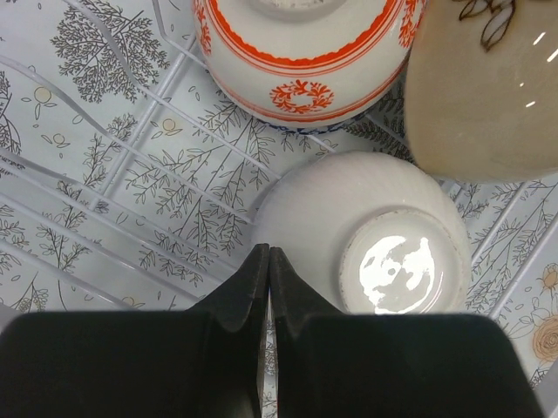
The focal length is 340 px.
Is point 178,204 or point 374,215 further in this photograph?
point 178,204

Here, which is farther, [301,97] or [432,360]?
[301,97]

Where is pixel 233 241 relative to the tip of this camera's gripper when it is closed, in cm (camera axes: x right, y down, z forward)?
(-2.4, 0.1, 7.7)

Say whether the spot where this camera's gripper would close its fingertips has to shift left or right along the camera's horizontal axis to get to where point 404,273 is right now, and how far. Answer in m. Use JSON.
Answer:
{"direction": "right", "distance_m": 0.056}

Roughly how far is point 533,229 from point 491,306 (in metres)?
0.067

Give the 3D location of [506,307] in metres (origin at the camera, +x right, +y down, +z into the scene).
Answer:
(0.186, 0.076, 0.267)

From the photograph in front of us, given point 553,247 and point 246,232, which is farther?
point 553,247

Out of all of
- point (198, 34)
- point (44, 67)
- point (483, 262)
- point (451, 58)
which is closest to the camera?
point (451, 58)

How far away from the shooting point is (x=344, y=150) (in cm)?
22.7

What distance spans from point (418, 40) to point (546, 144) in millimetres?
65

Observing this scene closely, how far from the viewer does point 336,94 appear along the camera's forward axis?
14.7 centimetres

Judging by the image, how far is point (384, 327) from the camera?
0.033 m

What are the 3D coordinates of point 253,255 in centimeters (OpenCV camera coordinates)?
(-0.7, 1.6, 12.8)

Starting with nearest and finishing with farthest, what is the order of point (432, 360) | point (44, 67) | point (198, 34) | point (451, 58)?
1. point (432, 360)
2. point (451, 58)
3. point (198, 34)
4. point (44, 67)

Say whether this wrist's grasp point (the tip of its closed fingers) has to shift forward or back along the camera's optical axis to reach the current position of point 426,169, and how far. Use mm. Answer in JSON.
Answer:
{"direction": "forward", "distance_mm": 18}

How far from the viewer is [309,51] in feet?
0.431

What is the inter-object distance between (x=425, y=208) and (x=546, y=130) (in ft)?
0.163

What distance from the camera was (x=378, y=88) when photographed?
0.504 feet

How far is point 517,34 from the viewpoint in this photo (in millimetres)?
118

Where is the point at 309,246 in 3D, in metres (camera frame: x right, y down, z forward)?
(0.016, 0.015, 0.148)

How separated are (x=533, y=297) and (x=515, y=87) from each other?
22.2 cm

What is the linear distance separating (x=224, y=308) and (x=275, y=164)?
0.500ft

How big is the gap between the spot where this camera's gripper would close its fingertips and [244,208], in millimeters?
79

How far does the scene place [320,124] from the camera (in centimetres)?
16.7

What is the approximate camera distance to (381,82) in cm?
15.1

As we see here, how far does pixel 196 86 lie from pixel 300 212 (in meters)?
0.109

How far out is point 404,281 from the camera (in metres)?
0.141
